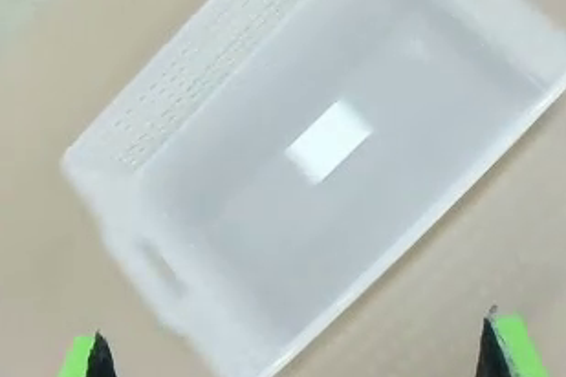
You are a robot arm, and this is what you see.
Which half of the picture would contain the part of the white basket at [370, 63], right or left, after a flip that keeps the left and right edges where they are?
right

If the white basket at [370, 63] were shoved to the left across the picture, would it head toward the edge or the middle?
the middle

